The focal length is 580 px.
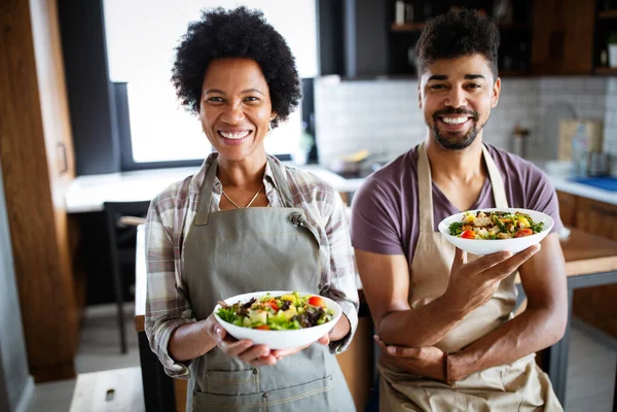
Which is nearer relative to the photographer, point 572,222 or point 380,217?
point 380,217

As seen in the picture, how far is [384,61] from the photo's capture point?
423cm

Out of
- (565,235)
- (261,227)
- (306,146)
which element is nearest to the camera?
(261,227)

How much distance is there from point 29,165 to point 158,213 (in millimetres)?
2061

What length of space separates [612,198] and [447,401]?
7.59ft

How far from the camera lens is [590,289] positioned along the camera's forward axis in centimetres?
368

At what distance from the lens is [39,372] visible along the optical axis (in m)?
3.28

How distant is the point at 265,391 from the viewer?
4.28 feet

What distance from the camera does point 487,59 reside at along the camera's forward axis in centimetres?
171

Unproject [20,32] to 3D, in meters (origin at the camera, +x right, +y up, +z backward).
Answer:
(-1.47, 0.89, -2.94)

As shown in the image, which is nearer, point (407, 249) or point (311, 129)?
point (407, 249)

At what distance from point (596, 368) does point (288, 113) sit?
2.72 m

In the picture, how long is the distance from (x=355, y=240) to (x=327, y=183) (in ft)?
1.09

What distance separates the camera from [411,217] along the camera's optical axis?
168cm

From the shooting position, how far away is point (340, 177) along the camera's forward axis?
405 centimetres

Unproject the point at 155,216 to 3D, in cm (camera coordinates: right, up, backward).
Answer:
(-34, -2, -130)

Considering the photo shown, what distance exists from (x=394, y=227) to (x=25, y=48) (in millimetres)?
2303

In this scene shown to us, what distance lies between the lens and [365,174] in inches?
162

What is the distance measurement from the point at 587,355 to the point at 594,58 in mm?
1909

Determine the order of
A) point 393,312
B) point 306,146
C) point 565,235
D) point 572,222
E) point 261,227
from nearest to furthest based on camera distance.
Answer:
point 261,227 < point 393,312 < point 565,235 < point 572,222 < point 306,146

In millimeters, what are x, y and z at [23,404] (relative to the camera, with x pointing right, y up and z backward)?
(-1485, -1030, -2998)

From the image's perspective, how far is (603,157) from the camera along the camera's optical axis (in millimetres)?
3879

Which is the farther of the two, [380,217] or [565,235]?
[565,235]
